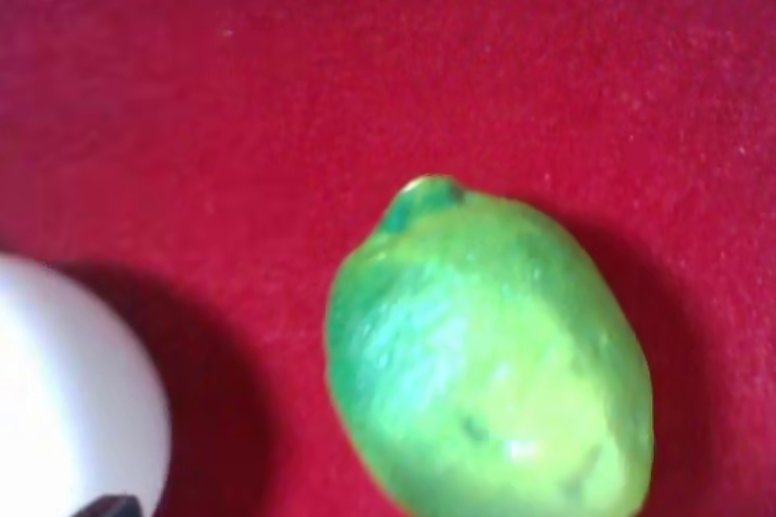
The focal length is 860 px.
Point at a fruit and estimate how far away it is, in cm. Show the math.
Position in the image: (489, 374)
Edge pixels: (345, 261), (645, 496)
Apparent size = √((645 − 345)² + (496 − 261)²) = 381 px
Physical size ≈ 7.5 cm
Depth = focal length × physical size / apparent size = 860 × 7.5 / 381 = 16.9 cm
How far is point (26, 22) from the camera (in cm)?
21.3
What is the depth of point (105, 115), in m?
0.215
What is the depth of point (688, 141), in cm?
20.4
